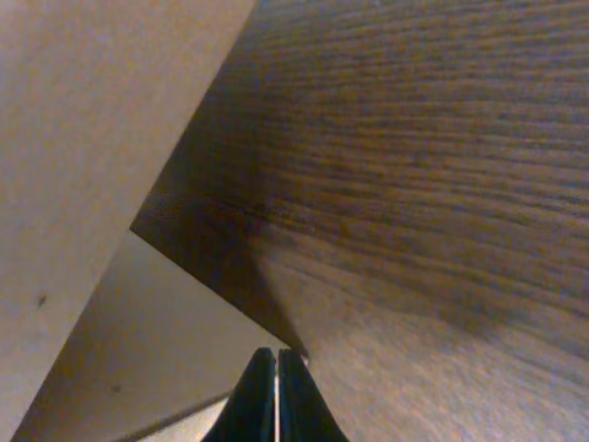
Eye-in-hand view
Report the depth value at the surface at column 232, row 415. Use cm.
6.2 cm.

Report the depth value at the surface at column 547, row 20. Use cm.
8.8 cm.

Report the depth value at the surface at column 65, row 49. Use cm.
5.8 cm.

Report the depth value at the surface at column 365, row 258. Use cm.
12.6 cm.

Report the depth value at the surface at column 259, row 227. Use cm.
16.0 cm.

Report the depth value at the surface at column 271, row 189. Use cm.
15.3 cm.

